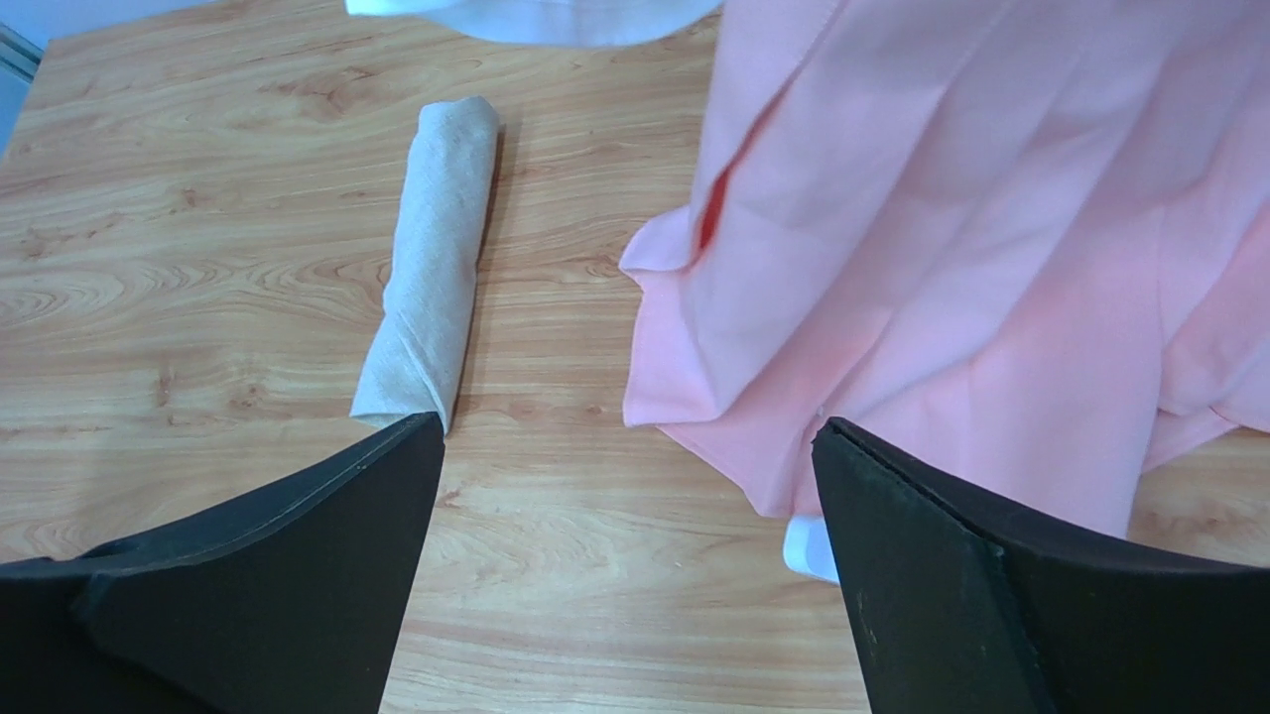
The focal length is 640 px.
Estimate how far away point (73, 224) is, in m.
0.61
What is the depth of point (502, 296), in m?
0.45
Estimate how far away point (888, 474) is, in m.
0.10
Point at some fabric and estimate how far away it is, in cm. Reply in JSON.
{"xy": [954, 264], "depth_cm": 33.3}
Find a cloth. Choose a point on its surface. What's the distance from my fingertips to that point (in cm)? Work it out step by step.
Where the fingertips would meet: pixel (624, 428), depth ≈ 14.9 cm
Cloth: pixel (408, 385), depth ≈ 40.7 cm
Forward = object depth − fingertip depth = 40.7 − 14.9 = 25.8 cm
Right of the fingertips ≈ -13.9 cm
Down from the fingertips ≈ 0.2 cm
Total distance = √(forward² + right² + down²) = √(25.8² + (-13.9)² + 0.2²) = 29.3 cm
